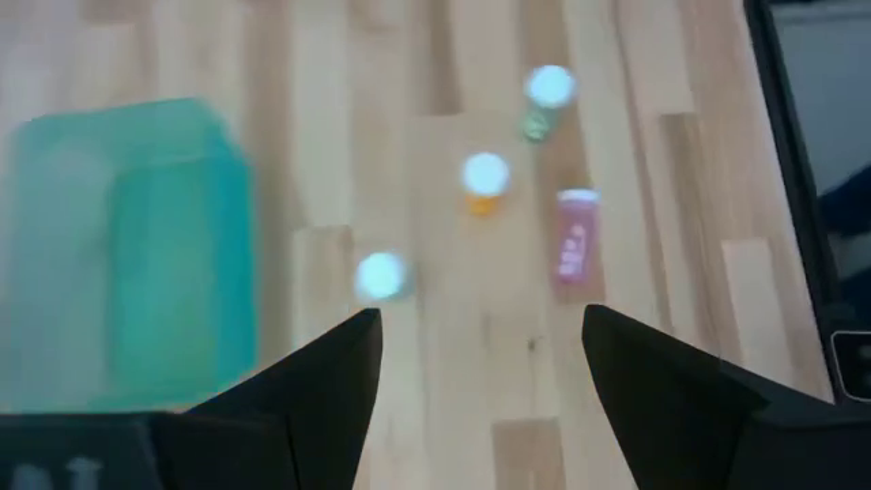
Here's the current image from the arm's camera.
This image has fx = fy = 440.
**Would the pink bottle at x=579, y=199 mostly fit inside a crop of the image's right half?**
yes

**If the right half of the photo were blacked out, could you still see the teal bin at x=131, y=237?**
yes

